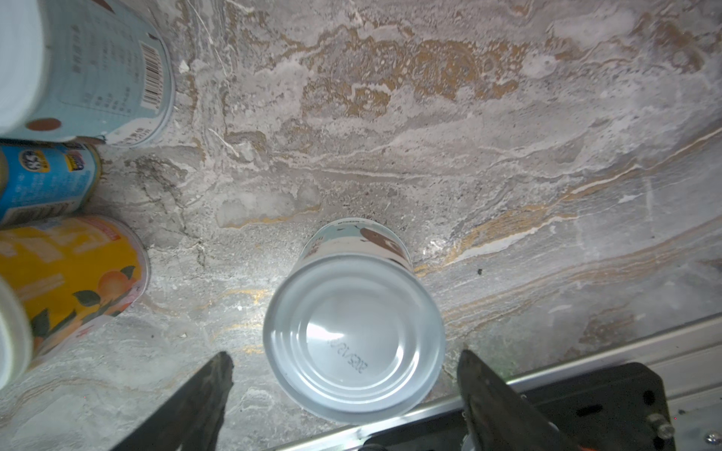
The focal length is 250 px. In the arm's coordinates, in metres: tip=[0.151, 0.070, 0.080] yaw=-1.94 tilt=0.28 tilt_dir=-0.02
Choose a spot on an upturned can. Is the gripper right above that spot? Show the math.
Upturned can: at (354, 335)
Where the gripper would land: (343, 347)
Error right in the image: about 0.005 m
Error up in the image: about 0.005 m
Image right, in the arm's axes = (cos(yaw), sin(yaw)) = (cos(-1.94), sin(-1.94)) = (-0.361, -0.933)
Image up, in the arm's axes = (-sin(yaw), cos(yaw)) = (0.933, -0.361)
Move = error right * image right + error up * image up = 0.005 * (-0.361, -0.933) + 0.005 * (0.933, -0.361) = (0.003, -0.006) m
Goal = tip + move = (0.151, 0.070) + (0.003, -0.006) = (0.154, 0.064) m
Distance to move = sqrt(0.003^2 + (-0.006)^2) = 0.007 m
Lined up (within 0.02 m)? 0.007 < 0.02, so yes
